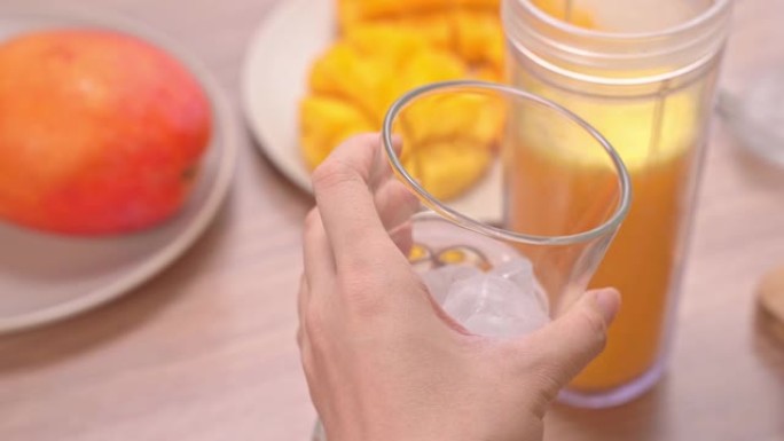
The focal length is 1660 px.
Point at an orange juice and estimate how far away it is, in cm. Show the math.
Pixel: (645, 230)
Edge pixels: (595, 104), (636, 377)
Apparent size = sqrt((636 - 595)^2 + (377 - 104)^2) = 276 px
Real size ≈ 10.9 cm
Distance from the camera = focal length * real size / apparent size = 1660 * 10.9 / 276 = 65.6 cm
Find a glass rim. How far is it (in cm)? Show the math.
Pixel: (488, 227)
Edge pixels: (383, 124), (626, 211)
Apparent size = sqrt((626 - 383)^2 + (211 - 124)^2) = 258 px
Real size ≈ 8.5 cm
Distance from the camera = focal length * real size / apparent size = 1660 * 8.5 / 258 = 54.7 cm
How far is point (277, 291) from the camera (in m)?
0.790
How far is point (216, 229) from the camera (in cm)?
82.4
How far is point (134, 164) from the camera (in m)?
0.761
